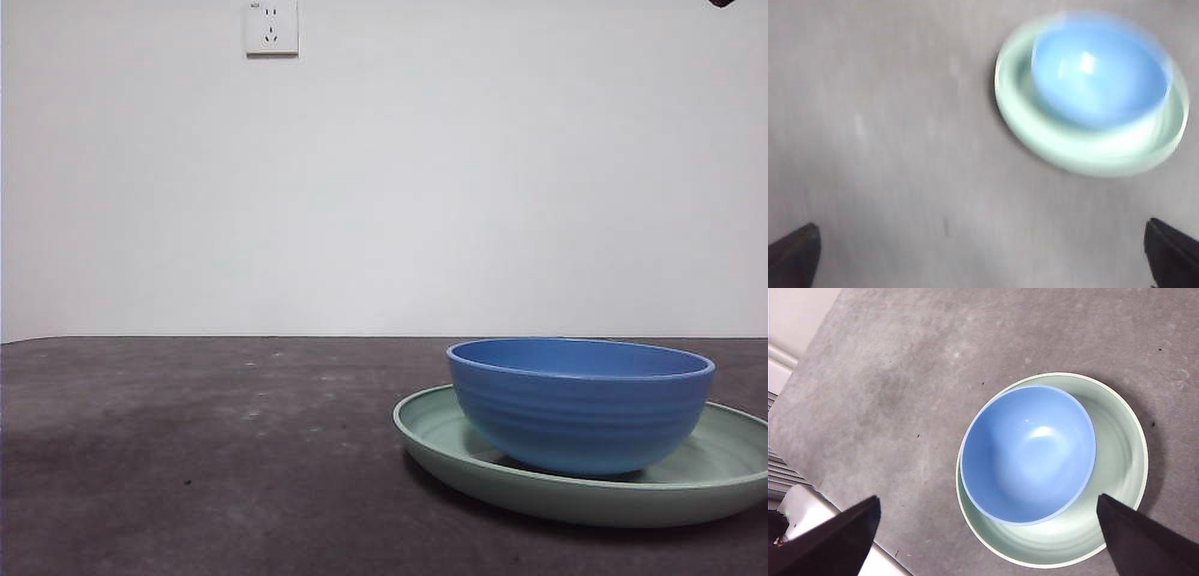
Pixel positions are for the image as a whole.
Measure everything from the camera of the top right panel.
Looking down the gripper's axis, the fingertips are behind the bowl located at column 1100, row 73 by 363 millimetres.
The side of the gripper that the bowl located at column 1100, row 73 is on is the right.
